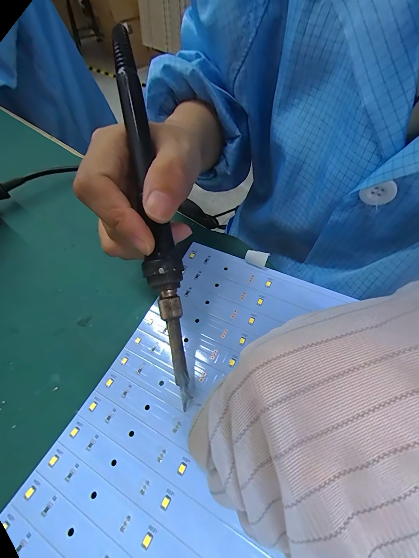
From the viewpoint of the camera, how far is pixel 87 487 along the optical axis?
5.20 inches

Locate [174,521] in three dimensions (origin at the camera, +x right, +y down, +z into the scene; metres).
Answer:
(-0.017, 0.116, 0.122)

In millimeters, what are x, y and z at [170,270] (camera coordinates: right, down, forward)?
(-21, -5, 137)

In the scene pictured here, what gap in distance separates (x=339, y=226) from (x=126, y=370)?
0.185 m

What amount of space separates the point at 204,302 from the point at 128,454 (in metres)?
0.099

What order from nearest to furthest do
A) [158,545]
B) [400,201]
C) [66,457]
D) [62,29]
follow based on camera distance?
1. [158,545]
2. [66,457]
3. [400,201]
4. [62,29]

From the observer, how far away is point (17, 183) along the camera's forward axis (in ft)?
0.881

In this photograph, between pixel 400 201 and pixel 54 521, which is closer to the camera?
pixel 54 521

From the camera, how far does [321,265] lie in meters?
0.254

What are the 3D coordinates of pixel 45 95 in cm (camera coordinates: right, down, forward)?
(-33.7, -37.8, 52.6)

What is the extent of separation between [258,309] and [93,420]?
12.2cm

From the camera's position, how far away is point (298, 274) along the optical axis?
276 millimetres

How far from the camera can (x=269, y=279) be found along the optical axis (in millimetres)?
185

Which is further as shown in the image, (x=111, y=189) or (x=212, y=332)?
(x=212, y=332)

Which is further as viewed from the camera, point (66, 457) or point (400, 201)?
point (400, 201)

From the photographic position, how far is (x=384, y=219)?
176 mm

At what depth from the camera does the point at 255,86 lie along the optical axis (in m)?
0.221

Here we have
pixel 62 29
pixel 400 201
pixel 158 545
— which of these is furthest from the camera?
pixel 62 29

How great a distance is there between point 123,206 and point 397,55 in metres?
0.154

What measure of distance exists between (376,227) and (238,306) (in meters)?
0.115

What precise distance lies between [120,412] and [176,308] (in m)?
0.072

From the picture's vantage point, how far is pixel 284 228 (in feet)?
0.838

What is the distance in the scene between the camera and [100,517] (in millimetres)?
125
